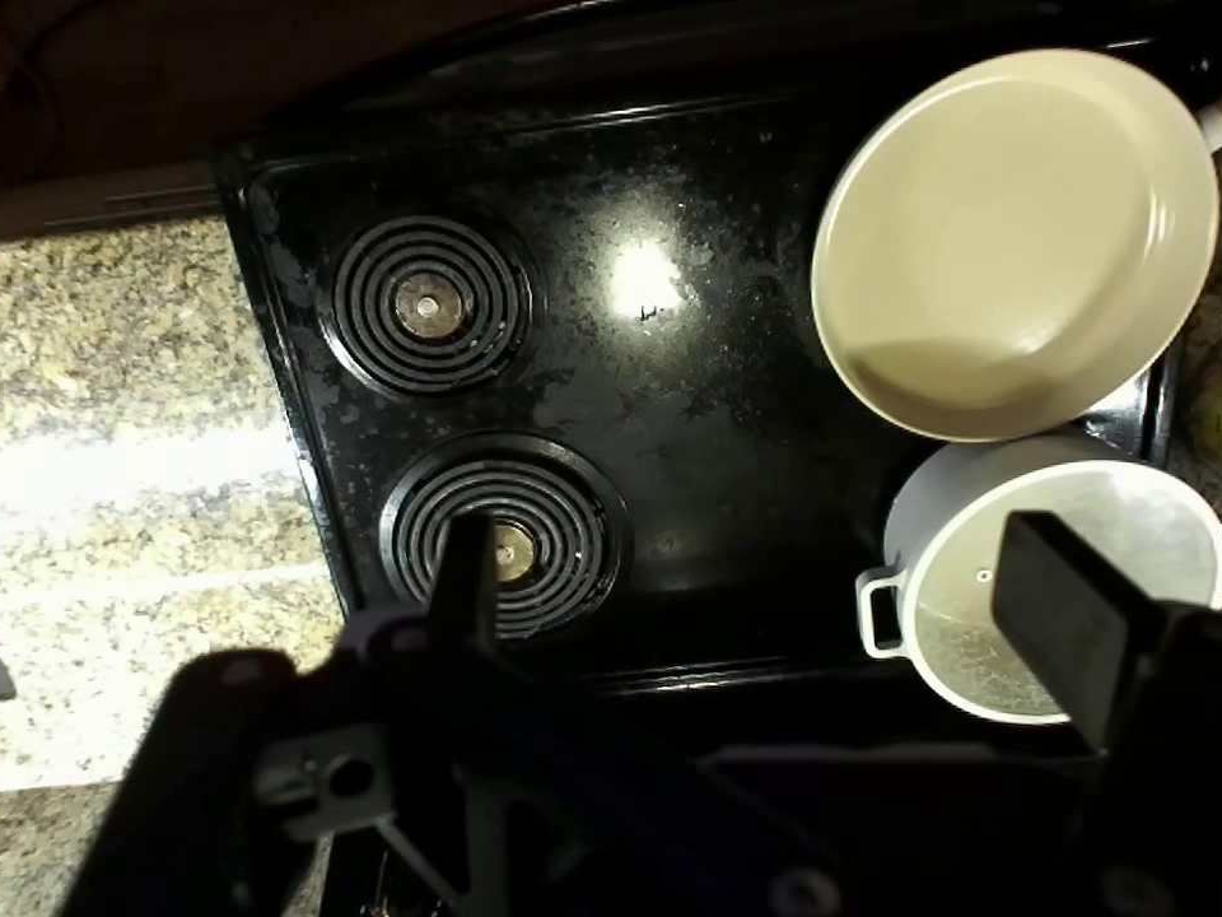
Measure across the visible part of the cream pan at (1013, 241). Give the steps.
Real size: about 23.4 cm
Opposite edges: (954, 74), (1209, 263)
Apparent size = sqrt((1209 - 954)^2 + (263 - 74)^2) = 317 px
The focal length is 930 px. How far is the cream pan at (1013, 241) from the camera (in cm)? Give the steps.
Depth = focal length * real size / apparent size = 930 * 23.4 / 317 = 68.6 cm
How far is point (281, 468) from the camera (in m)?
0.865
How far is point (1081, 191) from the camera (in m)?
0.713
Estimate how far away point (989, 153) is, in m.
0.703
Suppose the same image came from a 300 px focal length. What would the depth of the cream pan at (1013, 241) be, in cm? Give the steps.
Depth = focal length * real size / apparent size = 300 * 23.4 / 317 = 22.1 cm
